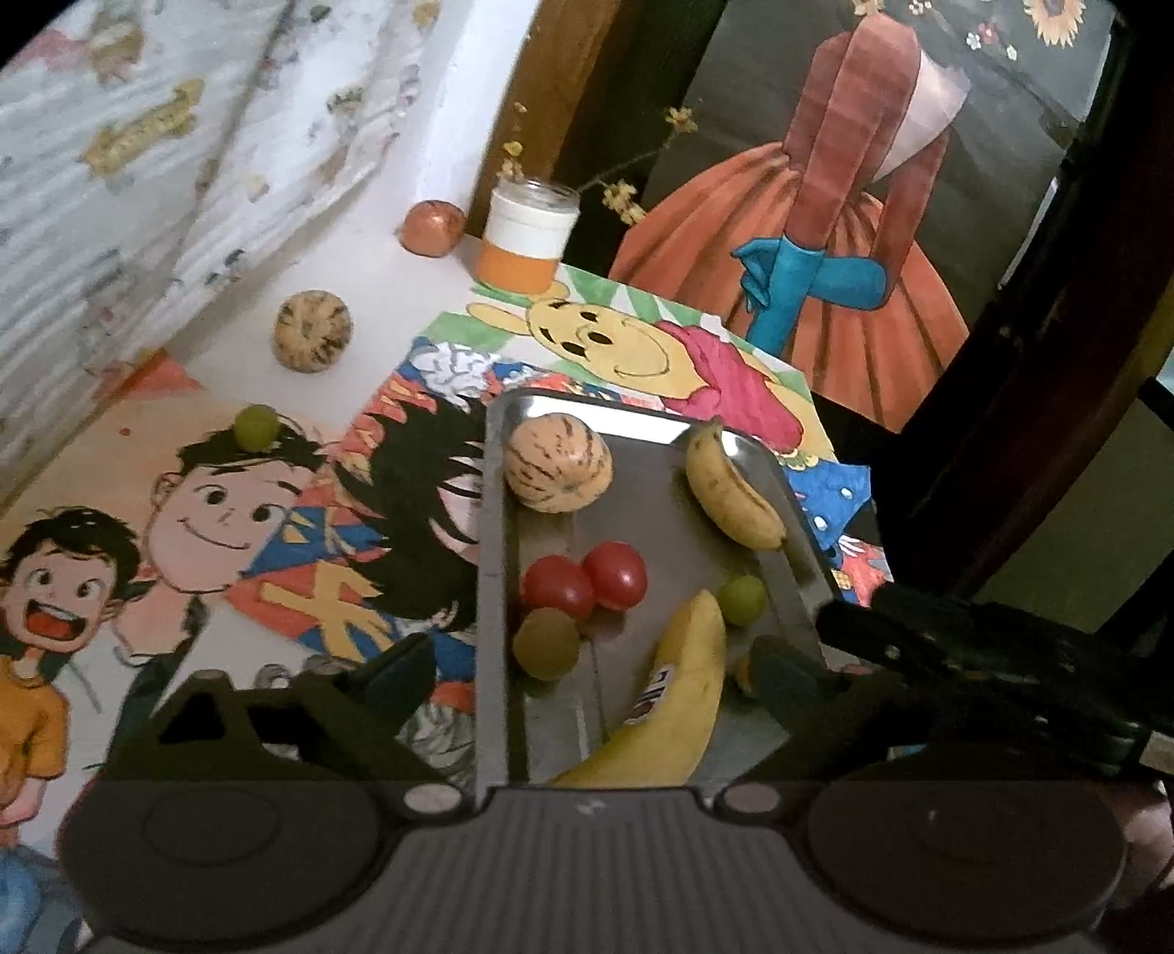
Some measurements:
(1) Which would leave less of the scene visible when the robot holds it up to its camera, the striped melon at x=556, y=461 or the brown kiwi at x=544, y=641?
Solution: the striped melon
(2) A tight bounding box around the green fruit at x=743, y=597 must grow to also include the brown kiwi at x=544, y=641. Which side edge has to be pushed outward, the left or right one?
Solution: left
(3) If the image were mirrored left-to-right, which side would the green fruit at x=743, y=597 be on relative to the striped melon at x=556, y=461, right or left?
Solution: left
